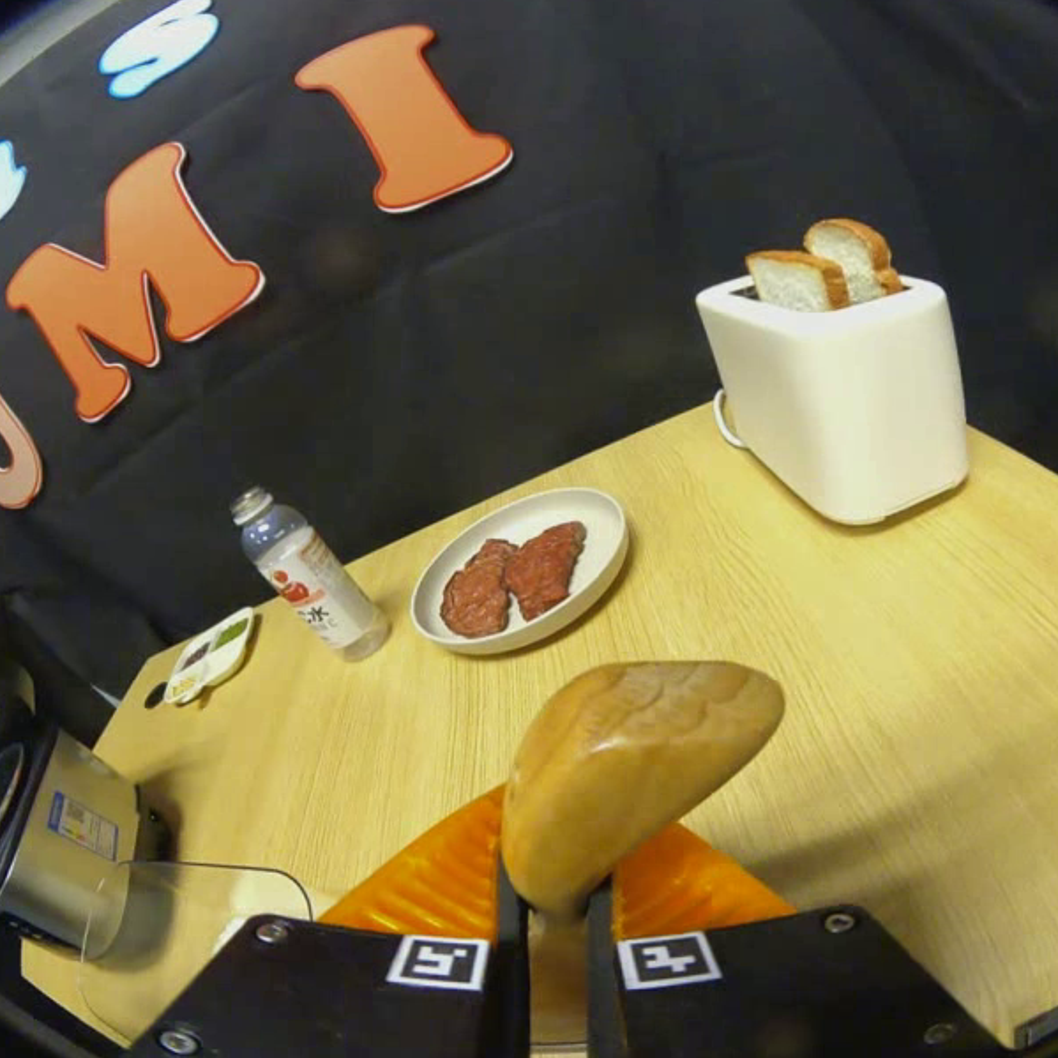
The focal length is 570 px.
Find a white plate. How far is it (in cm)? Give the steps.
Position in the image: (514, 521)
Edges: (417, 626), (625, 522)
Size in the image = √((625 - 417)² + (626 - 522)²) = 233 px
Actual size ≈ 20.8 cm
Depth = focal length · actual size / size in the image = 570 · 20.8 / 233 = 50.9 cm
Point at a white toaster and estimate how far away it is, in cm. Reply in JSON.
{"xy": [845, 389], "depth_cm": 28.4}
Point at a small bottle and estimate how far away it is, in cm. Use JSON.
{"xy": [287, 548], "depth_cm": 45.2}
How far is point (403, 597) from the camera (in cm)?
57.5
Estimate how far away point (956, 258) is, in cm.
51.2
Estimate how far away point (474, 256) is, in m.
0.560
